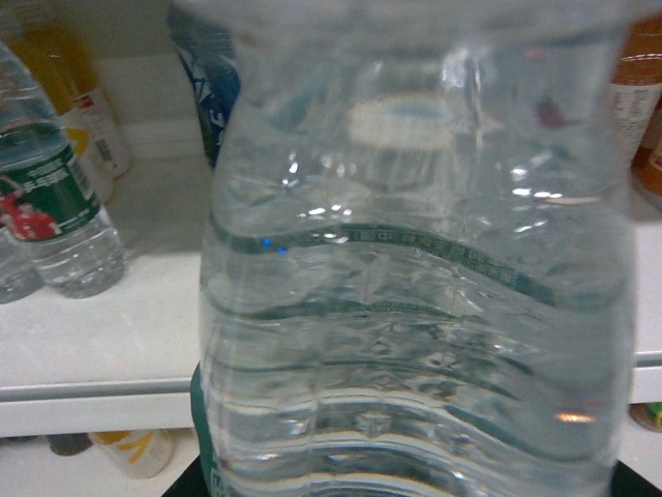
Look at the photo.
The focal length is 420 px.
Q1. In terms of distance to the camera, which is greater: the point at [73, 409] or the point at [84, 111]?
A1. the point at [84, 111]

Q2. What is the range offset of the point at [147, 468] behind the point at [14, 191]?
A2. 22.2 centimeters

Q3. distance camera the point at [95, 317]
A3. 32.4 centimeters

